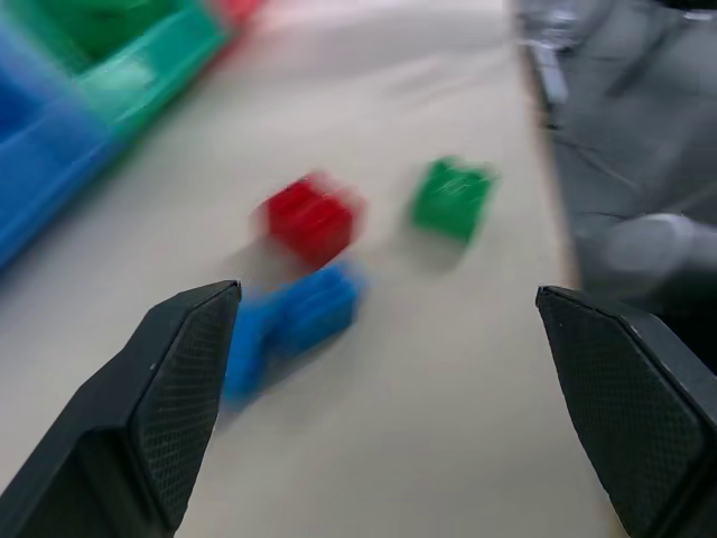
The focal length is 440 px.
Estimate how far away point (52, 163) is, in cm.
17.2
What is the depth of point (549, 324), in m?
0.10
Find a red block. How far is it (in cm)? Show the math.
Position in the image: (312, 219)
Opposite edges: (279, 191), (349, 244)
Size in pixels = √((349 - 279)² + (244 - 191)²) = 88 px
Actual size ≈ 3.8 cm
Depth = focal length · actual size / size in pixels = 440 · 3.8 / 88 = 19.0 cm
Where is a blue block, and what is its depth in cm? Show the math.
Position in the image: (319, 305)
Opposite edges: (274, 331), (358, 285)
Size in pixels = √((358 - 274)² + (331 - 285)²) = 96 px
Actual size ≈ 3.5 cm
Depth = focal length · actual size / size in pixels = 440 · 3.5 / 96 = 16.0 cm
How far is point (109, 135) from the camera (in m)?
0.19
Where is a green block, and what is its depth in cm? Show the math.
Position in the image: (449, 204)
Opposite edges: (422, 185), (482, 208)
Size in pixels = √((482 - 422)² + (208 - 185)²) = 64 px
Actual size ≈ 2.9 cm
Depth = focal length · actual size / size in pixels = 440 · 2.9 / 64 = 19.9 cm
